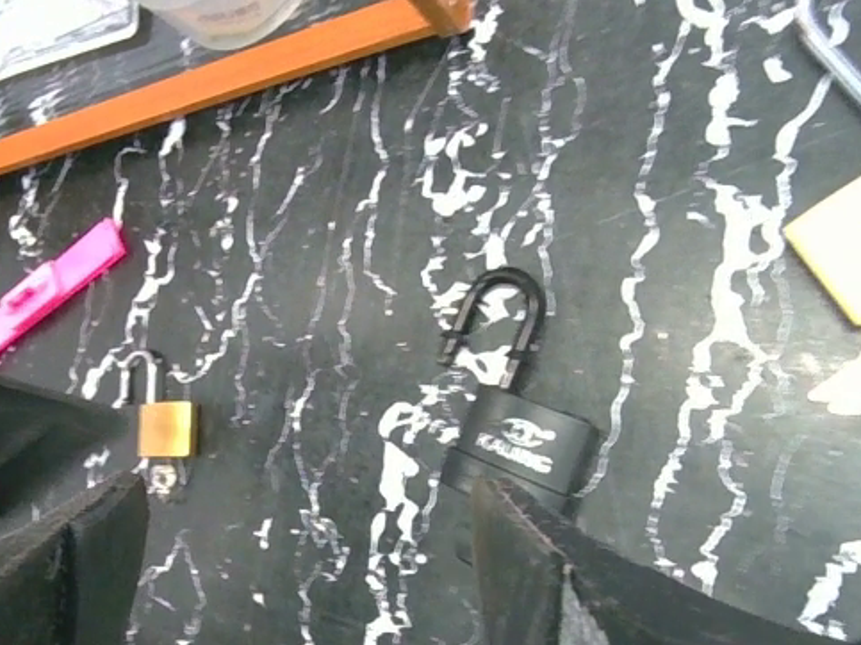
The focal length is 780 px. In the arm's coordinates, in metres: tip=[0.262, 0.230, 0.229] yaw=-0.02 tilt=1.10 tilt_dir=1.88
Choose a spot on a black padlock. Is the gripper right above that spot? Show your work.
Black padlock: pixel (524, 444)
Going straight down, the gripper lands at: (587, 493)
Offset right in the picture ≈ -0.018 m
Offset up in the picture ≈ 0.021 m
Picture right, in the arm's axes = (cos(yaw), sin(yaw)) = (cos(-0.02), sin(-0.02)) = (1.000, -0.020)
Picture up, in the arm's axes = (-sin(yaw), cos(yaw)) = (0.020, 1.000)
Move = offset right × picture right + offset up × picture up = -0.018 × (1.000, -0.020) + 0.021 × (0.020, 1.000) = (-0.018, 0.021) m
Target = tip + move = (0.262, 0.230) + (-0.018, 0.021) = (0.244, 0.251) m
Distance to move = √((-0.018)² + 0.021²) = 0.028 m
Lined up (within 0.02 m)? 0.028 ≥ 0.02, so no
